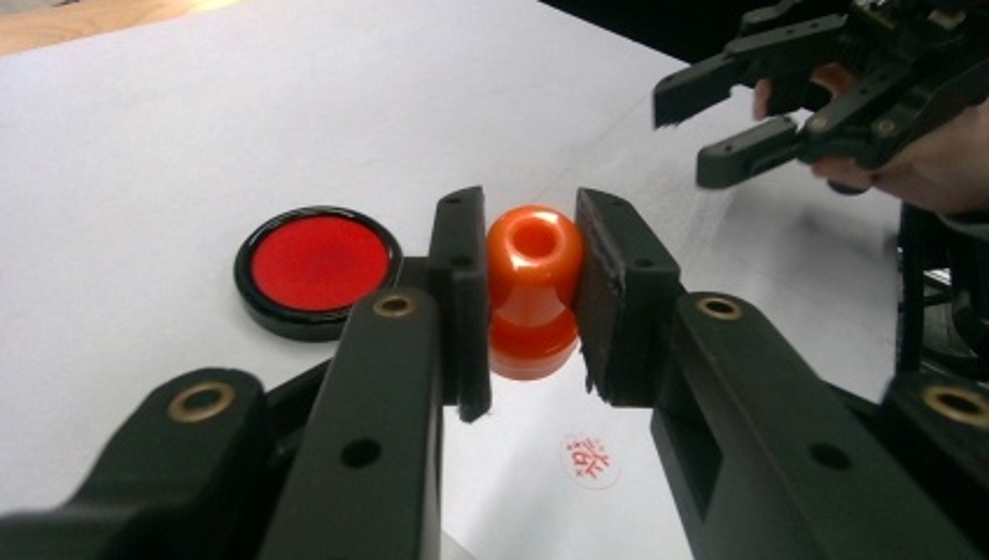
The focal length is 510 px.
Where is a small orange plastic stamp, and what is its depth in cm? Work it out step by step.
Position in the image: (532, 236)
Edges: (535, 206), (535, 379)
Apparent size = 379 - 206 = 173 px
True size ~ 3.7 cm
Depth = focal length * true size / apparent size = 510 * 3.7 / 173 = 10.9 cm
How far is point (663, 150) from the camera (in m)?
0.353
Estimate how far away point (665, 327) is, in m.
0.082
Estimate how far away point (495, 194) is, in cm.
28.6
